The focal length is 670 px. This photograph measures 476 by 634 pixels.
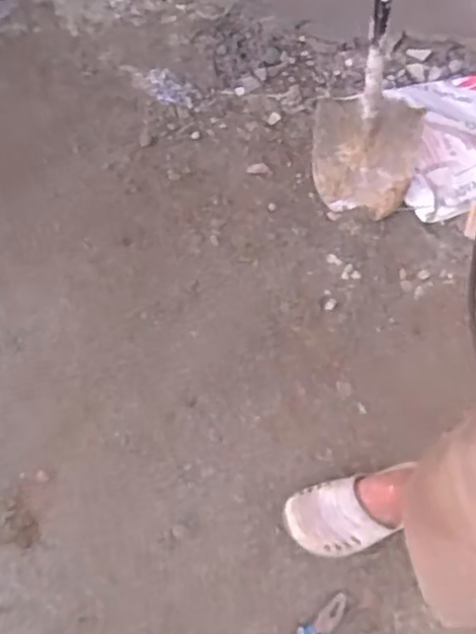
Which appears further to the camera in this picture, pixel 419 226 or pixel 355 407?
pixel 419 226

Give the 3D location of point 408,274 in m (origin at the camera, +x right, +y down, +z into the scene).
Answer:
(0.375, -0.097, 1.485)

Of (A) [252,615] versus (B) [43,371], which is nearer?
(A) [252,615]

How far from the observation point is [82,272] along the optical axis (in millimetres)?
1406

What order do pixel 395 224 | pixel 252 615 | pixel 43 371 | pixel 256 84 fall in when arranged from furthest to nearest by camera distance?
1. pixel 256 84
2. pixel 395 224
3. pixel 43 371
4. pixel 252 615

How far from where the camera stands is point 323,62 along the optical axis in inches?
68.52

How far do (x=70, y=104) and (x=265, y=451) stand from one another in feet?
3.31

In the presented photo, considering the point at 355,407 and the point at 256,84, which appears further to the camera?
the point at 256,84

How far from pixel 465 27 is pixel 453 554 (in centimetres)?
130.6

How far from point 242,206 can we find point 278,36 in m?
0.55

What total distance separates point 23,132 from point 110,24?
41.2cm

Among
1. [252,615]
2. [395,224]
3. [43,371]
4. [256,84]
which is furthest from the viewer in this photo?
[256,84]

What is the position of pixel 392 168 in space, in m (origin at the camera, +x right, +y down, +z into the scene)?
(0.345, -0.333, 1.472)

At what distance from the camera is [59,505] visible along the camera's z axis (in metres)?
1.22

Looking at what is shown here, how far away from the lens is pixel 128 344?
1.34 m

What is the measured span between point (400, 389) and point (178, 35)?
3.615 feet

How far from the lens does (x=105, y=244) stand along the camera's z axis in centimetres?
144.8

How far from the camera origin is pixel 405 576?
3.992 feet

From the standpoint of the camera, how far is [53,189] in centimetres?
151.8

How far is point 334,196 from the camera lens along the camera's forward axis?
1.54 meters

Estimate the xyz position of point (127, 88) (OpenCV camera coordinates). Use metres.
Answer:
(-0.292, -0.602, 1.707)

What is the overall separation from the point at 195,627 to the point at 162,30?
1.41 metres

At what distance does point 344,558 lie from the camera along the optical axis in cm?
121.4
